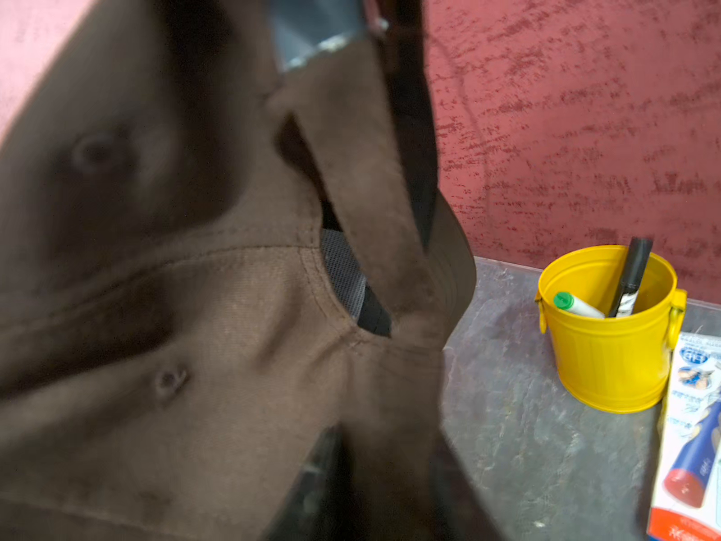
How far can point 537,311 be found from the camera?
0.399 m

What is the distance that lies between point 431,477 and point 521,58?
1.456 ft

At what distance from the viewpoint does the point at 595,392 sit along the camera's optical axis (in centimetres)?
27.1

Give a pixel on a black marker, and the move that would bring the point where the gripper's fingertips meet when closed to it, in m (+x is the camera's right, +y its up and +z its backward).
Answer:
(632,277), offset (0.227, 0.045, -0.148)

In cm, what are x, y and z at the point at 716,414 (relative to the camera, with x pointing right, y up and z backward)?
(28.4, -10.7, -22.1)

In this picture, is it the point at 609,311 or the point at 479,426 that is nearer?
the point at 609,311

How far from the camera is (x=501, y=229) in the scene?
0.541 meters

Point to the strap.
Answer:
(365, 187)

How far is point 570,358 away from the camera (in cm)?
27.2

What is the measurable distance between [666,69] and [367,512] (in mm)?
409

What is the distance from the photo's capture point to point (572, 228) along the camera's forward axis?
42.7cm

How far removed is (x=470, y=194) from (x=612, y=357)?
37.4 cm

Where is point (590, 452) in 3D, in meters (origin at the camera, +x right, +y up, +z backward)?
(0.206, -0.152, -0.256)

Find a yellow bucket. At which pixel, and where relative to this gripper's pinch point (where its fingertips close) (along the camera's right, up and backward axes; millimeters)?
[609, 355], offset (200, -16, -142)

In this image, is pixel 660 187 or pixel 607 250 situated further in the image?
pixel 660 187

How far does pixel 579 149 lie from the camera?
0.357m

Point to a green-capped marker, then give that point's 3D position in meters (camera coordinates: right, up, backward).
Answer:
[571, 303], at (0.178, -0.026, -0.241)

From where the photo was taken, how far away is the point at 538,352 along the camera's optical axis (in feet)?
1.156

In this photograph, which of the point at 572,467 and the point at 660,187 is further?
the point at 660,187

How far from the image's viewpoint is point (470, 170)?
20.39 inches

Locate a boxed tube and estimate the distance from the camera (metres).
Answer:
[703,435], 0.216 metres
